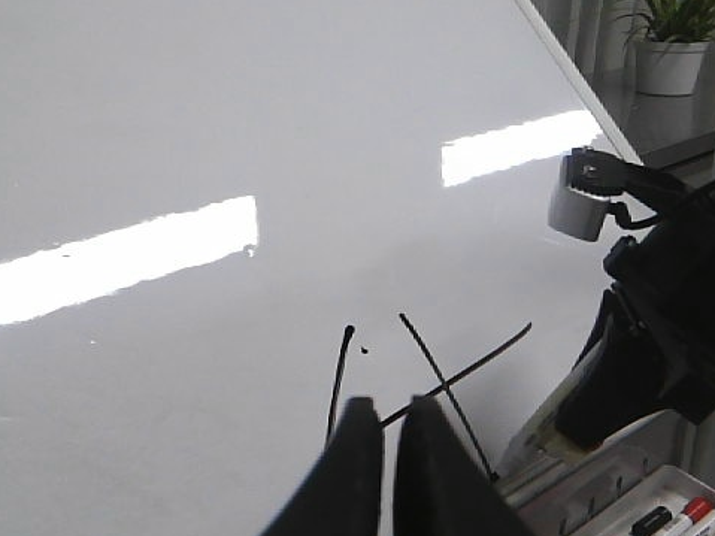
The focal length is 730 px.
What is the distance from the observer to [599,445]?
39.3 centimetres

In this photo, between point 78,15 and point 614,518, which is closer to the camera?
point 78,15

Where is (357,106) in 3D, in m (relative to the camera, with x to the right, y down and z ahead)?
(0.000, -0.116, 0.527)

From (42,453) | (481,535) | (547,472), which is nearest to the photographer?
(481,535)

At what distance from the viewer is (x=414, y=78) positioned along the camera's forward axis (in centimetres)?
57.0

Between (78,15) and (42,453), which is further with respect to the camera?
(78,15)

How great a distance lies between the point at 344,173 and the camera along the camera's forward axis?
49.2cm

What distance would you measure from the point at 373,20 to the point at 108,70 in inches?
8.90

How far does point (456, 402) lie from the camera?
0.45 meters

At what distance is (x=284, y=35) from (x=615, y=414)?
0.34 m

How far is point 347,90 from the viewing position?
53.0cm

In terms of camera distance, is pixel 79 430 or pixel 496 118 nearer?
pixel 79 430

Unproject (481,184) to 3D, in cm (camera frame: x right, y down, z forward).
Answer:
(9.4, -6.3, 55.0)

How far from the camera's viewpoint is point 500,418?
0.46 meters

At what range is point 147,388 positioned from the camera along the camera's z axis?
0.37 m

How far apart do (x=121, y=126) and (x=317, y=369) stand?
180 mm

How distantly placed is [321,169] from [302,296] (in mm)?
97

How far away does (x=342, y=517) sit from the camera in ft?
0.26

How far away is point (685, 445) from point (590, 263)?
9.12 inches

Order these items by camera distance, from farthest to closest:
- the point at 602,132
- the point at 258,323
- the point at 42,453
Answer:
the point at 602,132, the point at 258,323, the point at 42,453

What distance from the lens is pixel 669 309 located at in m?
0.34

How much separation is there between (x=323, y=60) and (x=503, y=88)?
172 millimetres

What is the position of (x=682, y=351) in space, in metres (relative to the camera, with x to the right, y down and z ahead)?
(0.142, 0.036, 0.318)
